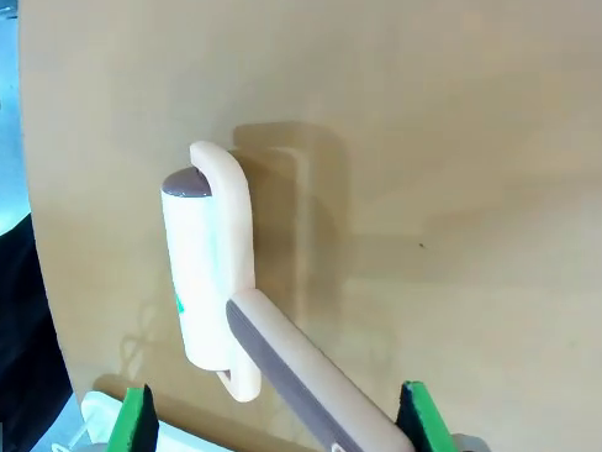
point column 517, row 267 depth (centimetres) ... 18.8
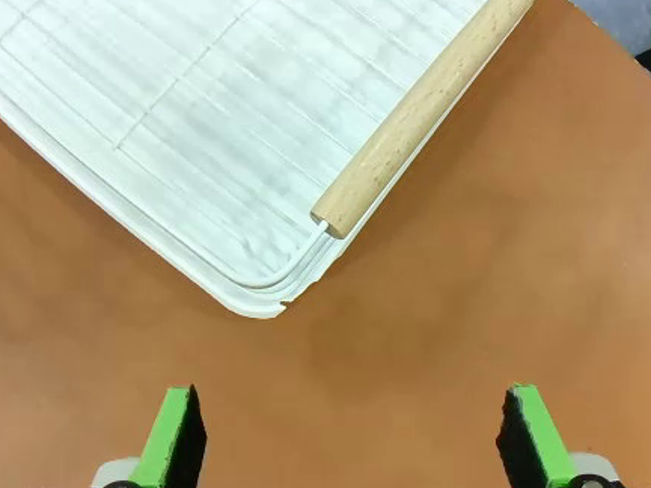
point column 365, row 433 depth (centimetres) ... 28.2
